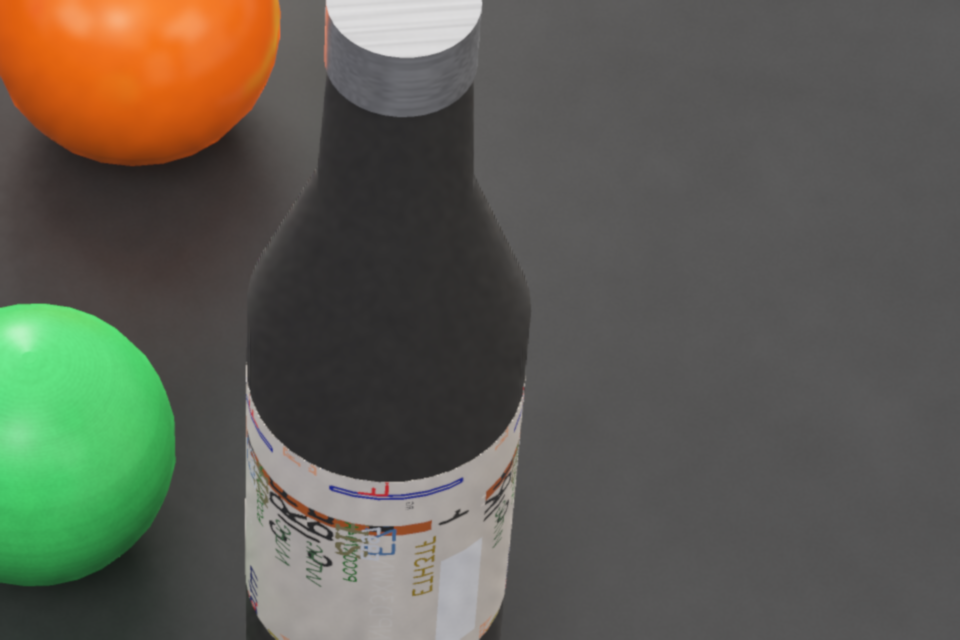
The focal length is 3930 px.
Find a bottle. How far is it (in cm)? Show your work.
Position in the image: (386, 354)
Endpoints: (247, 320), (529, 320)
Span in the image = 529 - 247 = 282 px
Real span ≈ 5.9 cm
Distance from the camera = focal length × real span / span in the image = 3930 × 5.9 / 282 = 82.2 cm
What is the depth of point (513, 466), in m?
0.858
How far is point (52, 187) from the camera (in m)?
1.023
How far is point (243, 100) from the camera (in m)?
1.003
